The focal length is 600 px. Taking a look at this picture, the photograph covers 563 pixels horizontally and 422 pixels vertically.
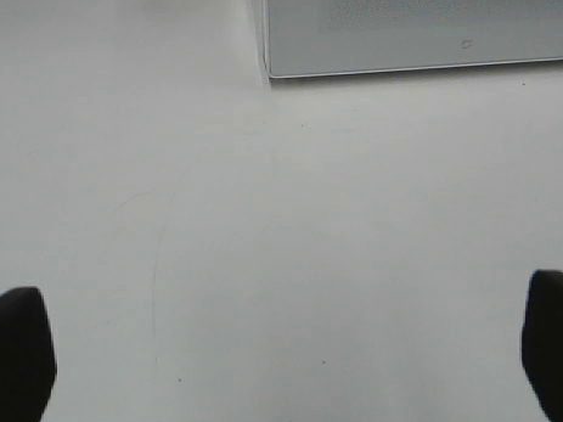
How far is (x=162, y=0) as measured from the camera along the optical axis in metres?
0.643

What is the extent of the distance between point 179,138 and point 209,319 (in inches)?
6.94

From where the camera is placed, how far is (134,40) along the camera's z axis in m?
0.599

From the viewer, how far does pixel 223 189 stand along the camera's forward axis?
48.0cm

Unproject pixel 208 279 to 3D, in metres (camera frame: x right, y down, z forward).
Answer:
(-0.052, 0.048, 0.429)

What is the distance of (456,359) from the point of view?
0.391 metres

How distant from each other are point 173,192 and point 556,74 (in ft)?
1.220

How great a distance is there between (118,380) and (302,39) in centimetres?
30.3

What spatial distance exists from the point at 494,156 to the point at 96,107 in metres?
0.349

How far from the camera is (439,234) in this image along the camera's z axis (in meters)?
0.451

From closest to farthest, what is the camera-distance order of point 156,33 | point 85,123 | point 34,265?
point 34,265, point 85,123, point 156,33

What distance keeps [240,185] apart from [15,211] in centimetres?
17.3

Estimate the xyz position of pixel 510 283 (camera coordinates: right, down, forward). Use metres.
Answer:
(0.160, 0.051, 0.424)

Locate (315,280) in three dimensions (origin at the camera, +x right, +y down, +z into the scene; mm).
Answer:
(24, 49, 428)

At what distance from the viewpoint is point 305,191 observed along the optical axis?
0.478 metres

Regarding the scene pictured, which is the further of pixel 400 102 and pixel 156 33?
pixel 156 33

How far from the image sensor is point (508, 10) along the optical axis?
1.651 feet

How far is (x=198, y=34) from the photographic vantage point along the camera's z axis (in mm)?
606

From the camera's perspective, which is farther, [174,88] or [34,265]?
[174,88]

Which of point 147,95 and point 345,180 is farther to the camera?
point 147,95

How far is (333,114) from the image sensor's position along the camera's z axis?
53.1 centimetres

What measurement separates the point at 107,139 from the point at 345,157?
0.204 m

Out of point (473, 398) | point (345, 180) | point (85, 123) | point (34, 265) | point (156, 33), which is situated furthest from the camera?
point (156, 33)
